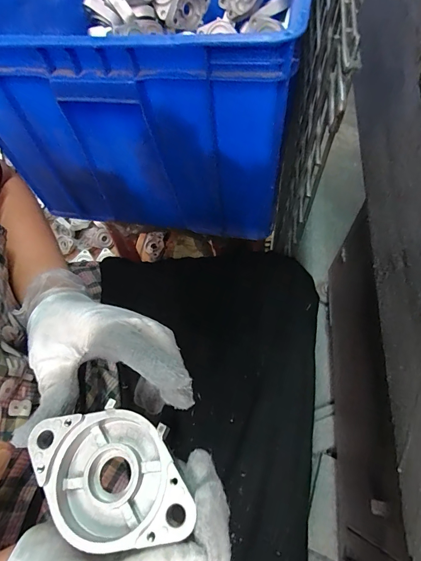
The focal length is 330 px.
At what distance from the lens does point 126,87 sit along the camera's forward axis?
1.098ft

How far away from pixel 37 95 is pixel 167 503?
420mm

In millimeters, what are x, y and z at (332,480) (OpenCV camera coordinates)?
(299, 490, 850)

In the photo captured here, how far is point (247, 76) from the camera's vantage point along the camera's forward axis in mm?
306

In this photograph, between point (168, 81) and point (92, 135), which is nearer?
point (168, 81)

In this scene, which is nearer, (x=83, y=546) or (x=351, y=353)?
(x=83, y=546)

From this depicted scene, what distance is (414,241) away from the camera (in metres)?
0.281

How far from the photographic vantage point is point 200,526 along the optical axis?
0.167 m

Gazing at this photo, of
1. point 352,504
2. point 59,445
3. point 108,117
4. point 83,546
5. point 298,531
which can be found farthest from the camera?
point 352,504

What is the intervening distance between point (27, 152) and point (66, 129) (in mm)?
100

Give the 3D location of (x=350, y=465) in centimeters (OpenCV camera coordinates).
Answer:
(29.9, 39.2, 73.9)

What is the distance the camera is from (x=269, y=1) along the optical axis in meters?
0.625

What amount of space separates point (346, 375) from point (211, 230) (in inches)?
20.90

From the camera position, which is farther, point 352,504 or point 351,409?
point 351,409

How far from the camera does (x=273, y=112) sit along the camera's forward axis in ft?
1.110

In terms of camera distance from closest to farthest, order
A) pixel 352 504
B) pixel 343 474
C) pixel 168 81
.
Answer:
pixel 168 81 → pixel 352 504 → pixel 343 474

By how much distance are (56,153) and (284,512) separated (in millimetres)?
544

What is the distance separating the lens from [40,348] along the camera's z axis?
23.9cm

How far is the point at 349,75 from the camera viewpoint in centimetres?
26.9

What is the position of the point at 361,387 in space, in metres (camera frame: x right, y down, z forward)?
(0.332, 0.235, 0.757)

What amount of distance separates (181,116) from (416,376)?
0.334m

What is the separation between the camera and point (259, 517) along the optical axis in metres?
0.409

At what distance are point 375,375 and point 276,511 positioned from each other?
1.316 feet
